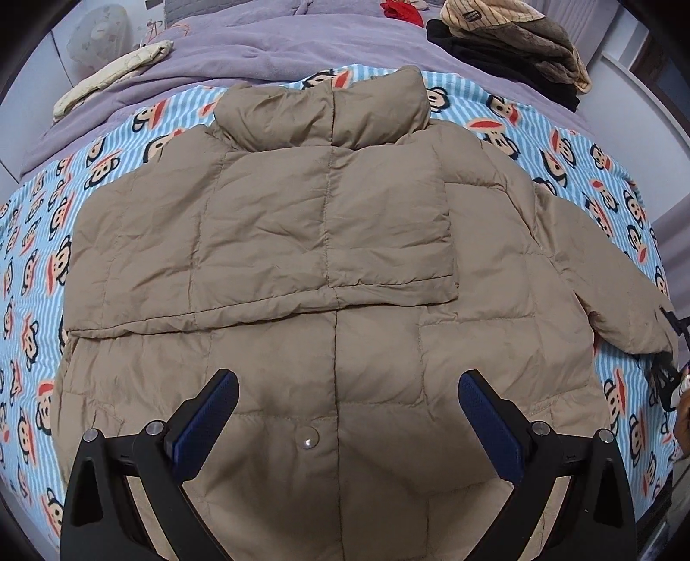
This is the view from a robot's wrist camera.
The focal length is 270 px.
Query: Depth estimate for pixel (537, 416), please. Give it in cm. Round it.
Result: About 15 cm from the camera.
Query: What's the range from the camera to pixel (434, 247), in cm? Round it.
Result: Pixel (434, 247) sits about 18 cm away.
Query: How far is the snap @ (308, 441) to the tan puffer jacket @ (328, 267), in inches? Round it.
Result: I'd say 4 in.
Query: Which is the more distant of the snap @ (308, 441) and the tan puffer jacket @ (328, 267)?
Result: The tan puffer jacket, by depth.
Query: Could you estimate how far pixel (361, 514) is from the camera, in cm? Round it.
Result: The depth is 12 cm.
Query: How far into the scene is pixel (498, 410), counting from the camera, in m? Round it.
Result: It's about 0.08 m away.
